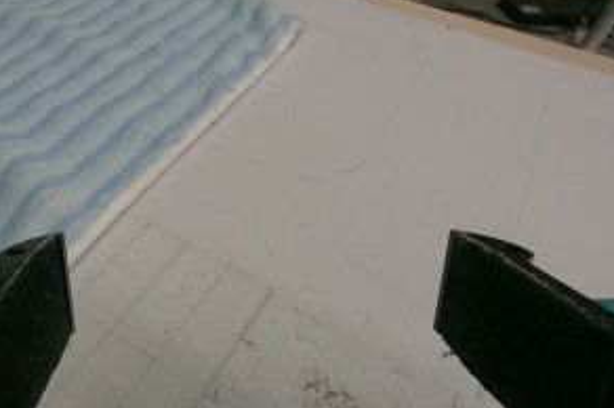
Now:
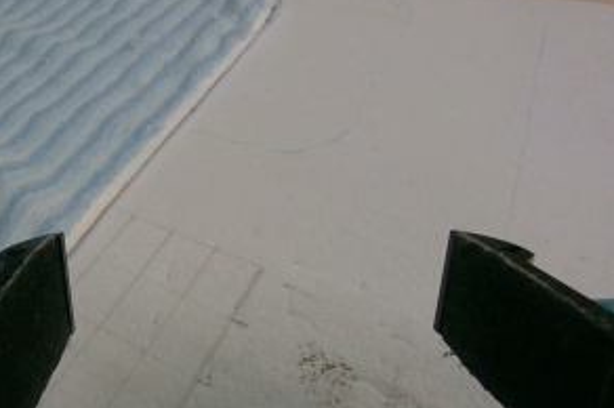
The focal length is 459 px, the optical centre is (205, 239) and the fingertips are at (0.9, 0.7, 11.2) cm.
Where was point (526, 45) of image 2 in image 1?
[532, 102]
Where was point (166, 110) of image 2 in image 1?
[187, 120]
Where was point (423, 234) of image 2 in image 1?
[427, 274]
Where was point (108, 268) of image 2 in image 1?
[121, 272]
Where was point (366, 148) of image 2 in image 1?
[378, 183]
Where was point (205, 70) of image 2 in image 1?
[227, 85]
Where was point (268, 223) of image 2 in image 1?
[280, 246]
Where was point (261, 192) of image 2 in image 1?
[276, 214]
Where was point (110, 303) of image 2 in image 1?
[122, 309]
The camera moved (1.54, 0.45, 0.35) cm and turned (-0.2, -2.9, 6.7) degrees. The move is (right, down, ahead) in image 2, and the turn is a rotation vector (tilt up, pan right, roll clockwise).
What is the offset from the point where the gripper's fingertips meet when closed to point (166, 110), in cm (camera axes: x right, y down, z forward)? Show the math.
In image 1: (187, 120)
Lens distortion: small
Without the rotation = (187, 120) rotated by (0.2, 2.9, -6.7) degrees = (196, 120)
Parallax in x = 196 - 166 = 30 px
Pixels from centre = 196 - 205 = -9 px
Depth = (focal length * move right - pixels from centre * move ahead) / parallax = (459 * 1.54 - (-9) * 0.35) / 30 = (706.86 - (-3.15)) / 30 = 710.01 / 30 = 23.7 cm
Right of the camera = (x - centre x) * depth / focal length = (166 - 205) * 23.7 / 459 = -2.0 cm
Down from the camera = (y - centre y) * depth / focal length = (110 - 239) * 23.7 / 459 = -6.7 cm
From the fingertips = (right, down, depth) - fingertips = (-2.0, -6.7, 23.7) - (0.9, 0.7, 11.2) = (-2.9, -7.4, 12.5) cm
Between the fingers? no
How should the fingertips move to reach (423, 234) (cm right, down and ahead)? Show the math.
In image 1: (427, 274)
Lens distortion: small
Without the rotation = (427, 274) rotated by (0.2, 2.9, -6.7) degrees = (459, 245)
Parallax in x = 459 - 423 = 36 px
Pixels from centre = 459 - 205 = 254 px
Depth = (focal length * move right - pixels from centre * move ahead) / parallax = (459 * 1.54 - 254 * 0.35) / 36 = (706.86 - 88.9) / 36 = 617.96 / 36 = 17.2 cm
Right of the camera = (x - centre x) * depth / focal length = (423 - 205) * 17.2 / 459 = 8.2 cm
Down from the camera = (y - centre y) * depth / focal length = (234 - 239) * 17.2 / 459 = -0.2 cm
From the fingertips = (right, down, depth) - fingertips = (8.2, -0.2, 17.2) - (0.9, 0.7, 11.2) = (7.3, -0.9, 6.0) cm
Between the fingers? no
